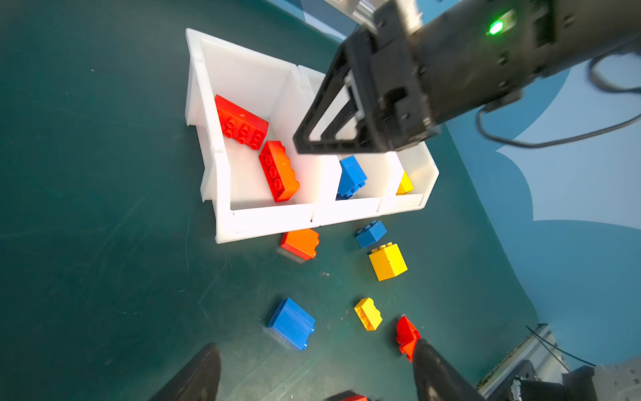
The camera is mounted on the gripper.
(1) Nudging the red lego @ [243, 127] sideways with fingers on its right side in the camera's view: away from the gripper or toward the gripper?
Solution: Away from the gripper
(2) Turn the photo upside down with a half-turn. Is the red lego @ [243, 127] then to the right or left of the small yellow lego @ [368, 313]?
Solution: Right
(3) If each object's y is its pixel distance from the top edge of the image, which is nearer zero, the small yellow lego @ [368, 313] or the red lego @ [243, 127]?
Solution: The red lego
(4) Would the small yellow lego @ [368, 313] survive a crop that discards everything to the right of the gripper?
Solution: No
